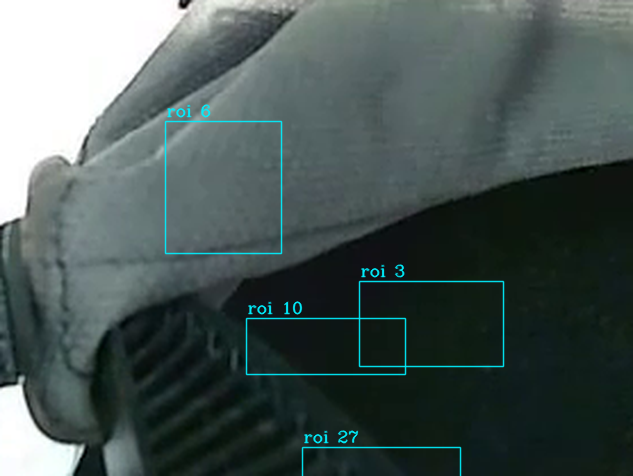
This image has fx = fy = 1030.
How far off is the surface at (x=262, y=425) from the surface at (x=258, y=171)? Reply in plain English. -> Straight-line distance, the surface at (x=258, y=171) to the surface at (x=262, y=425): 4.0 centimeters.
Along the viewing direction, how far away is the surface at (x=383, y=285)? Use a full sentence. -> The scene depth at the surface at (x=383, y=285) is 23.8 centimeters.
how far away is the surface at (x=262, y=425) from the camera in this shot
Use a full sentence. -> Seen from the camera, the surface at (x=262, y=425) lies at a depth of 10.3 centimeters.
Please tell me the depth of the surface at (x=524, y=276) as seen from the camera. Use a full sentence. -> The surface at (x=524, y=276) has a depth from the camera of 24.3 centimeters.
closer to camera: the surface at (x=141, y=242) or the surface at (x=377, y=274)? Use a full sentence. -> Of the surface at (x=141, y=242) and the surface at (x=377, y=274), the one in front from the camera's view is the surface at (x=141, y=242).
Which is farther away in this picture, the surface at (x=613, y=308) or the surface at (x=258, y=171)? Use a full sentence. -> Between the surface at (x=613, y=308) and the surface at (x=258, y=171), the greater distance from the camera belongs to the surface at (x=613, y=308).
